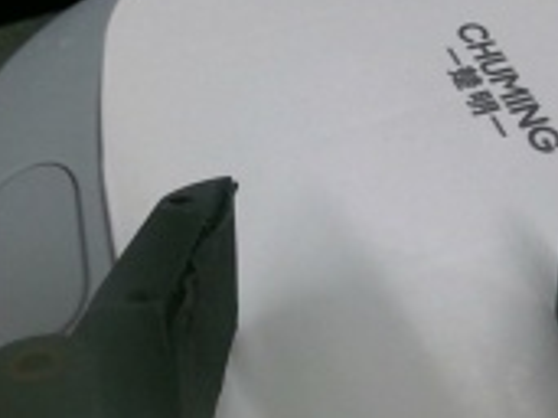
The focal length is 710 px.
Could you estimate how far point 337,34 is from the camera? about 16cm
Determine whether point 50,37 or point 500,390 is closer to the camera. point 500,390
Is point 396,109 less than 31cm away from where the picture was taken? yes
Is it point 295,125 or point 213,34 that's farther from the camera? point 213,34
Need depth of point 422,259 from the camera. about 11cm
